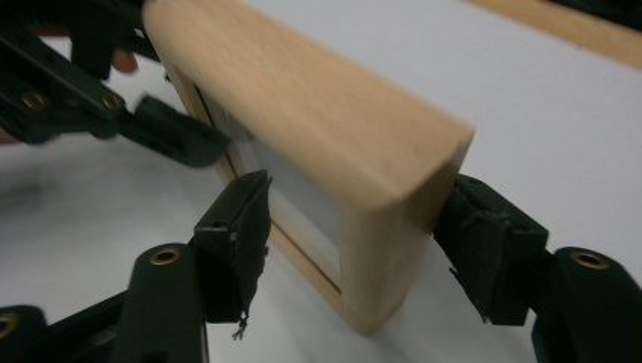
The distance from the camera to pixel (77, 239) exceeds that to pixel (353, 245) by 0.11 metres.
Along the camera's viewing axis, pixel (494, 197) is 0.08 metres out.
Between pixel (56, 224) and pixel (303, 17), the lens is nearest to pixel (56, 224).
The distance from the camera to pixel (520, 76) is 0.26 metres.
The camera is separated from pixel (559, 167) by 0.21 metres.
